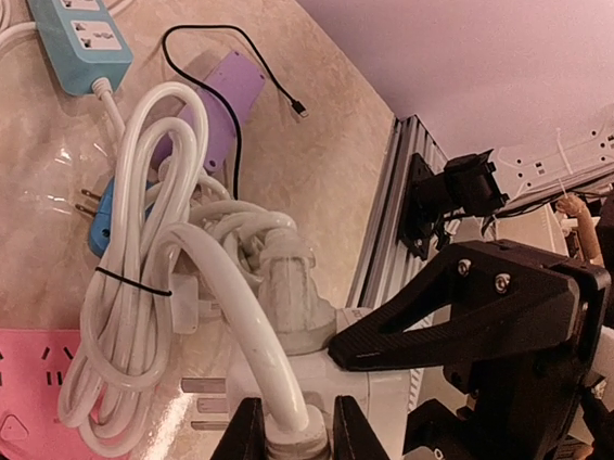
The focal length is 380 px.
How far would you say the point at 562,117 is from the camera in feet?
2.010

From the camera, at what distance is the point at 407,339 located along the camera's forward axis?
0.358ft

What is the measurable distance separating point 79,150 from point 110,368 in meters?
0.184

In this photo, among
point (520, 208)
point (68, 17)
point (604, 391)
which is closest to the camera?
point (604, 391)

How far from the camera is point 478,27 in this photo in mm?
535

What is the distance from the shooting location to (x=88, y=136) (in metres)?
0.253

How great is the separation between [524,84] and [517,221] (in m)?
0.344

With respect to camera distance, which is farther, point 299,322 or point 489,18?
point 489,18

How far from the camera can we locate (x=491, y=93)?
2.053ft

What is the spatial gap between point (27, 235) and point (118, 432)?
14.0 cm

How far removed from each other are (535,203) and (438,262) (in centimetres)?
75.1

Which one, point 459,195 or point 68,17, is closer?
point 68,17

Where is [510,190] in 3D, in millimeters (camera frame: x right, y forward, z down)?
(275, 467, -52)

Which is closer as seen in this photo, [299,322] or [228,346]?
[299,322]

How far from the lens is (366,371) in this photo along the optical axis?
0.361ft

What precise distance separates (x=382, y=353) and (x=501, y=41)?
0.640m

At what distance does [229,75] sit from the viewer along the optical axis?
1.134 ft

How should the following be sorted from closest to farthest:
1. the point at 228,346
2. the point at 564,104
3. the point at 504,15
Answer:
1. the point at 228,346
2. the point at 504,15
3. the point at 564,104

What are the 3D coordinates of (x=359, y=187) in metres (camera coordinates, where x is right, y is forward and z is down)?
(0.069, 0.497, -0.056)

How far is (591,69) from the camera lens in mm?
515

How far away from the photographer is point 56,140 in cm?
23.4

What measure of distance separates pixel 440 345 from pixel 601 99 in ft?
2.428

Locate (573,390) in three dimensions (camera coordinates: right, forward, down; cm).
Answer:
(10.4, 11.6, 6.3)
